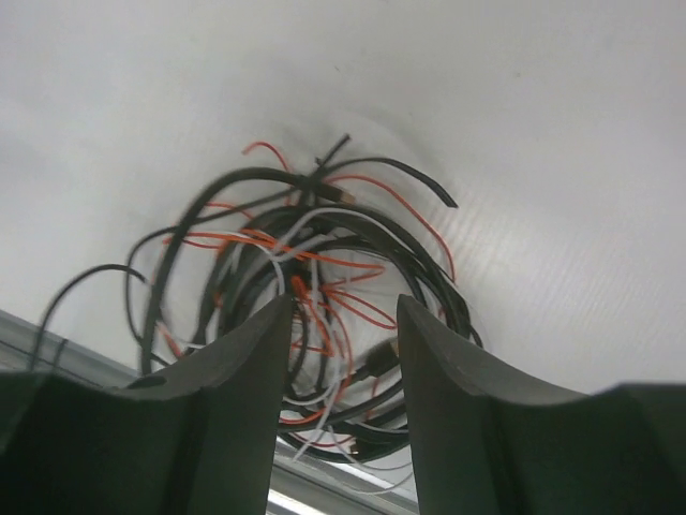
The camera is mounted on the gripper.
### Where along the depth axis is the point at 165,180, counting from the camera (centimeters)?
25.5

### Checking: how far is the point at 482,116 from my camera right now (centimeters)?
23.9

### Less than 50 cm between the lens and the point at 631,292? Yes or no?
yes

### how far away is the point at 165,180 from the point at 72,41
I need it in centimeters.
9.5

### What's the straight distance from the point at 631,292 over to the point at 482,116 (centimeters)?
13.6

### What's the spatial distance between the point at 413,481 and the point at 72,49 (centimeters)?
34.3

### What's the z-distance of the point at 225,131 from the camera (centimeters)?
24.9

